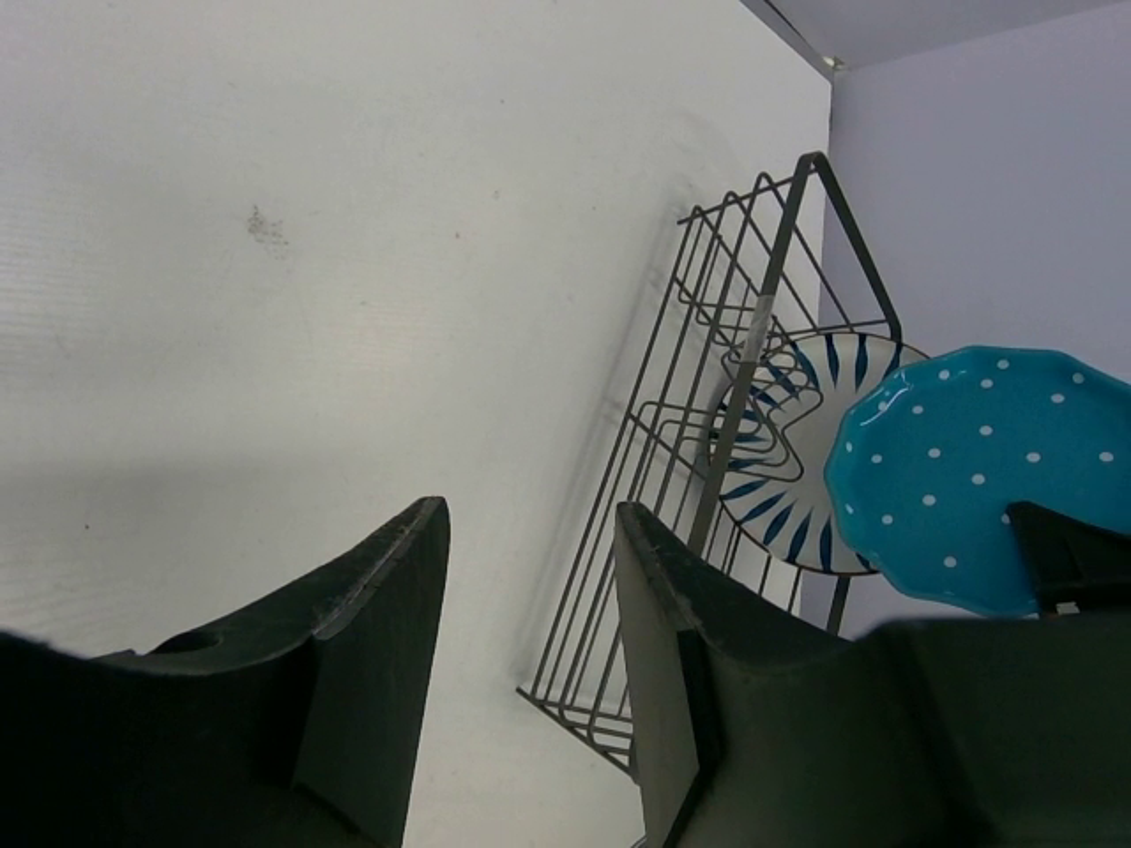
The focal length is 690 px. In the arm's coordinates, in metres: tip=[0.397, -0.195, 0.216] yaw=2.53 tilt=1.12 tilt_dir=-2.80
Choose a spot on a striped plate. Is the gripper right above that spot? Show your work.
Striped plate: pixel (787, 451)
Where the gripper would land: (171, 457)
Error right in the image ~ 0.427 m
Error up in the image ~ -0.019 m
Image right, in the arm's axes = (cos(yaw), sin(yaw)) = (cos(2.53), sin(2.53)) = (-0.819, 0.574)
Image up, in the arm's axes = (-sin(yaw), cos(yaw)) = (-0.574, -0.819)
Move = error right * image right + error up * image up = 0.427 * (-0.819, 0.574) + (-0.019) * (-0.574, -0.819) = (-0.339, 0.261) m
New position = tip + move = (0.397, -0.195) + (-0.339, 0.261) = (0.058, 0.066) m
Distance to move = sqrt((-0.339)**2 + 0.261**2) = 0.428 m
Lined up (within 0.02 m)? 0.428 >= 0.02, so no
